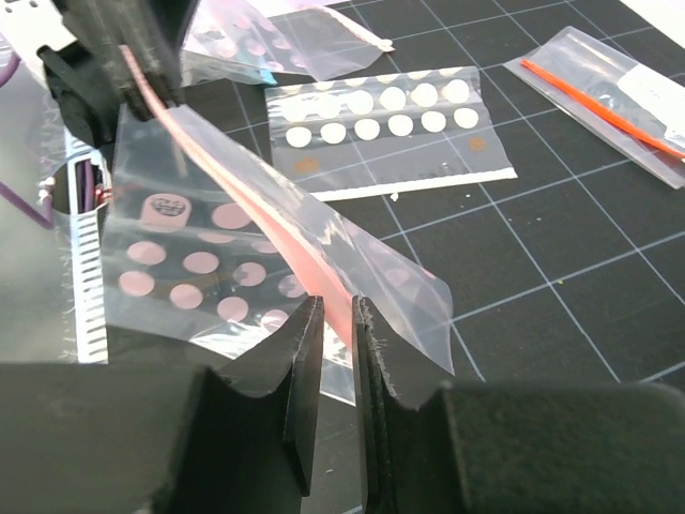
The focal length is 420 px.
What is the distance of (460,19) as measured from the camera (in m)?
0.626

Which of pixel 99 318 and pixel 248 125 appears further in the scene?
pixel 248 125

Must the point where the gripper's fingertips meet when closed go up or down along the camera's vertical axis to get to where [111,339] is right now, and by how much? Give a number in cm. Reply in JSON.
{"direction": "down", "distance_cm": 5.6}

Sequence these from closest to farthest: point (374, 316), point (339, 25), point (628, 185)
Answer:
1. point (374, 316)
2. point (628, 185)
3. point (339, 25)

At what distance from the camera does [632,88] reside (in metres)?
0.522

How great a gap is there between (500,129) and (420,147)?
106 millimetres

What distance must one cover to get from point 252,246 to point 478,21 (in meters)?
0.492

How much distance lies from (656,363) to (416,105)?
0.373 meters

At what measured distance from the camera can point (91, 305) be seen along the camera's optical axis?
1.261ft

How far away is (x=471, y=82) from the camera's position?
1.797 ft

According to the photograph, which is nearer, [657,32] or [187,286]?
[187,286]

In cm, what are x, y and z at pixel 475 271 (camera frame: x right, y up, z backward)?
(12.8, -1.4, -40.8)

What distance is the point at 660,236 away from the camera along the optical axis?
0.429m

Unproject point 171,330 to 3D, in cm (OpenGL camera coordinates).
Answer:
(-15.8, -6.7, -38.2)

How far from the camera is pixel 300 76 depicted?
1.794ft

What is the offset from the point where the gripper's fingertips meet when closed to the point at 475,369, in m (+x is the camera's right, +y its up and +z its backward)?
(0.116, -0.079, -0.209)

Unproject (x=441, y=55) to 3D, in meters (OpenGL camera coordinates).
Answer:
(0.136, 0.281, -0.581)

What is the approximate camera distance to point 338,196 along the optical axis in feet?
1.485

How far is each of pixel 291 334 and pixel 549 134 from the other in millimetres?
506

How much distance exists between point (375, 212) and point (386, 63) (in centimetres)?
25.1

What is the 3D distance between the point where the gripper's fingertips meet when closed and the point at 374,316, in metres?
0.032

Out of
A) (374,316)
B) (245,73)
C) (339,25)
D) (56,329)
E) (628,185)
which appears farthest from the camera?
(339,25)

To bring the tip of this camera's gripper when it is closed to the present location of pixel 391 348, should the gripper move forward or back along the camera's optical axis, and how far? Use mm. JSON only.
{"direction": "back", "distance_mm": 55}

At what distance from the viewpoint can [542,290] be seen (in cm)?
39.7

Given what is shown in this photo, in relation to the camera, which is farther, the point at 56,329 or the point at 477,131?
the point at 477,131

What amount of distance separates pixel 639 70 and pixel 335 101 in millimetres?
390

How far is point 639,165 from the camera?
0.478 metres
